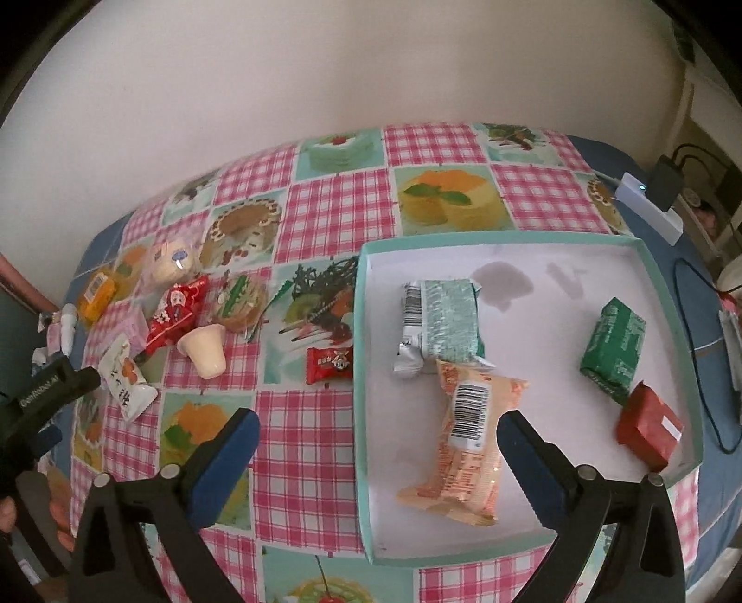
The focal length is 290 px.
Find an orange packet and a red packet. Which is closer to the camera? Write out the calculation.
Orange packet: at (462, 493), depth ~ 12.5 cm
Red packet: at (325, 363), depth ~ 19.9 cm
Depths: 12.5 < 19.9
Closer to the camera: orange packet
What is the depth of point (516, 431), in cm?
8.6
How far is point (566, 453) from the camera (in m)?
0.152
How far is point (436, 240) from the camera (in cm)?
21.5
